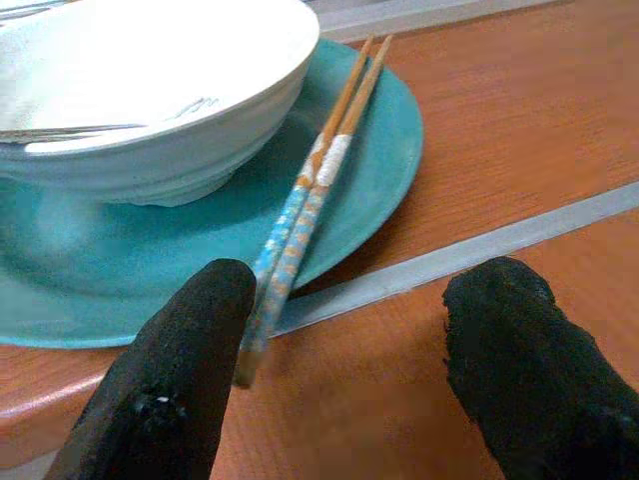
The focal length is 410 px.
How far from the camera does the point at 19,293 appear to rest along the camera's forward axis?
0.462ft

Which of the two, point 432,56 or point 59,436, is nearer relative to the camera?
point 59,436

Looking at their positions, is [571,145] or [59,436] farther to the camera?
[571,145]

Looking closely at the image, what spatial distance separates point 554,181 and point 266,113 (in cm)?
13.9

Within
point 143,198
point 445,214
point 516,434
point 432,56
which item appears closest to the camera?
point 516,434

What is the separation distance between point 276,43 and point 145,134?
0.107 m

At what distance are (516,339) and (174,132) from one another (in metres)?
0.099

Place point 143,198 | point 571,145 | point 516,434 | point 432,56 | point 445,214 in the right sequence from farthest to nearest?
point 432,56 → point 571,145 → point 445,214 → point 143,198 → point 516,434

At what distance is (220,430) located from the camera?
74mm

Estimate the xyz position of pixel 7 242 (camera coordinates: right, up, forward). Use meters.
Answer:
(-0.128, -0.003, 0.165)

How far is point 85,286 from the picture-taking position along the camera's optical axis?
0.489 ft

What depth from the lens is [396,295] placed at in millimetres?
150

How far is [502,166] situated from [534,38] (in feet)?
0.571

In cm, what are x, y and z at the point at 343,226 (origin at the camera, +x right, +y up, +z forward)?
(0.9, 0.3, 14.3)

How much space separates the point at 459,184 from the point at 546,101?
9.9 centimetres

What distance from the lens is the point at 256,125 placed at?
0.461ft

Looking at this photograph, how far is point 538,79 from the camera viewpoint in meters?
0.256

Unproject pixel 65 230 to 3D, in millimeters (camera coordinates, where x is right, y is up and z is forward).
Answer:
(-110, 2, 174)

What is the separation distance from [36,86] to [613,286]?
0.270m

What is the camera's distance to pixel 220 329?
0.075 meters

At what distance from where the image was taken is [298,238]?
0.130m

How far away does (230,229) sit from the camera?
0.168 m

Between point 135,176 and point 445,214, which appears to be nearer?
point 135,176
